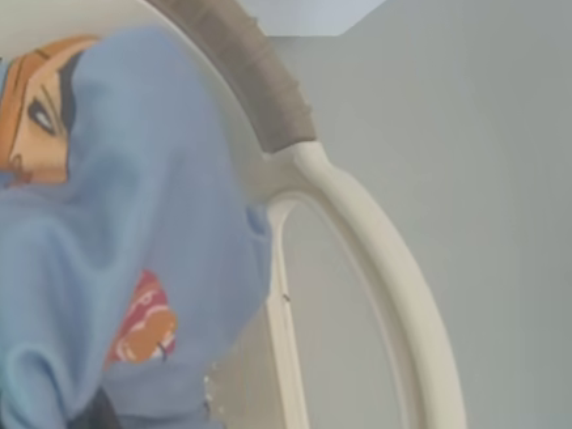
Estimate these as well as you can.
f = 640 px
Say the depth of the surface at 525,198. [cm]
38.3 cm
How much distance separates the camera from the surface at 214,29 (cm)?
14.4 cm
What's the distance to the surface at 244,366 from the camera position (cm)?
16.7 cm
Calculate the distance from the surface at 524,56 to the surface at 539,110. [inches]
1.2 in
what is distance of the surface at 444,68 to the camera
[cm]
37.7 cm
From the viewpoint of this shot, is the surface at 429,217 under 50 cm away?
Yes
